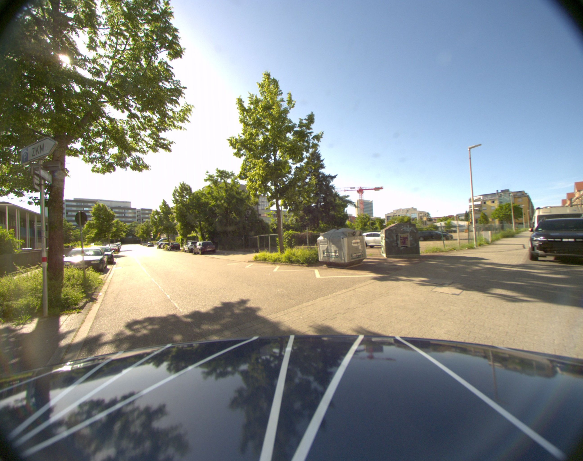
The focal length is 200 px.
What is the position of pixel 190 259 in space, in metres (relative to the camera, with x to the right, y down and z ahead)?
(-8.99, 2.39, 18.07)

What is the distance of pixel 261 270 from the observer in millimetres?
10219

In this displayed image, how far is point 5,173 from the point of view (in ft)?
20.6

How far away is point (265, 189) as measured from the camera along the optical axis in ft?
36.5

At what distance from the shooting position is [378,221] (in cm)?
6138

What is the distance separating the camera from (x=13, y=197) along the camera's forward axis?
22.5 feet

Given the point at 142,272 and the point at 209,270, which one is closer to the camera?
the point at 209,270

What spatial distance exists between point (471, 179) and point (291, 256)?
43.7 feet

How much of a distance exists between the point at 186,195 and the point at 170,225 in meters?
14.9

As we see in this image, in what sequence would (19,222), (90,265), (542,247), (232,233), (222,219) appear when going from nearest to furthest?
(542,247) < (90,265) < (222,219) < (232,233) < (19,222)

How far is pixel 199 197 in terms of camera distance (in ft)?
95.6

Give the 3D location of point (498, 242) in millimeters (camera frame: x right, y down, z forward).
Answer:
(18743, 843, 18601)

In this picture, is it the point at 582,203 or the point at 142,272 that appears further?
the point at 582,203

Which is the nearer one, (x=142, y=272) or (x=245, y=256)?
(x=142, y=272)

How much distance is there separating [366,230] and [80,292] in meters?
57.6

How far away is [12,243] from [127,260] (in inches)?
375

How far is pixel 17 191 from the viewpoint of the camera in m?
6.95

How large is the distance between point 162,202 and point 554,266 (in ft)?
166

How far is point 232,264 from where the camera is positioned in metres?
13.4

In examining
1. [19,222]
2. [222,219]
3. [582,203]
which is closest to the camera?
[222,219]

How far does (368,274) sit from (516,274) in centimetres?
444

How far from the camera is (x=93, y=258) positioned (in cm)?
1174

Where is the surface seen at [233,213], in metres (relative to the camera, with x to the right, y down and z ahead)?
(-9.58, -3.13, 33.39)
